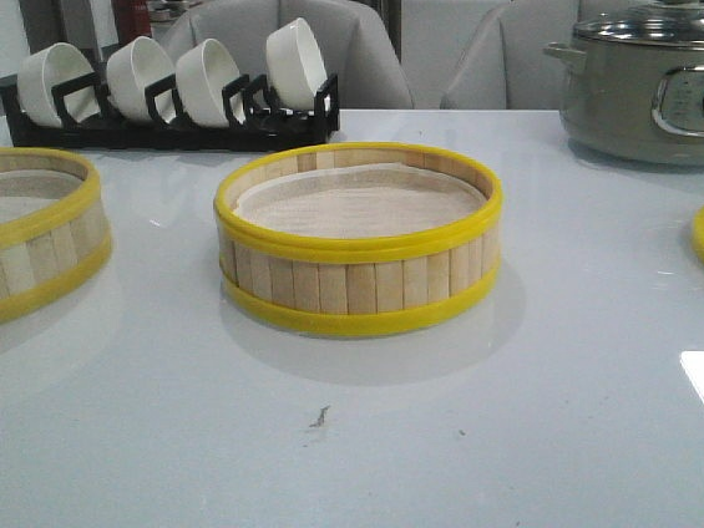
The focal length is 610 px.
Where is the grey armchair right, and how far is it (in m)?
(506, 57), 1.083 m
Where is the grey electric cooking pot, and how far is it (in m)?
(680, 80), 0.628 m
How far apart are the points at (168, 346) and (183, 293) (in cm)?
6.9
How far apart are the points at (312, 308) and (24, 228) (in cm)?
20.5
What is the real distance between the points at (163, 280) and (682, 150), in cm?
53.2
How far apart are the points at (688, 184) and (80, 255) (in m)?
0.596
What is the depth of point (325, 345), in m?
0.400
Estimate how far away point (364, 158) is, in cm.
57.7
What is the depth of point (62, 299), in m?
0.449
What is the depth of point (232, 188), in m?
0.495
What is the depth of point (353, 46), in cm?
105.3
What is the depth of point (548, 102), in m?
1.087
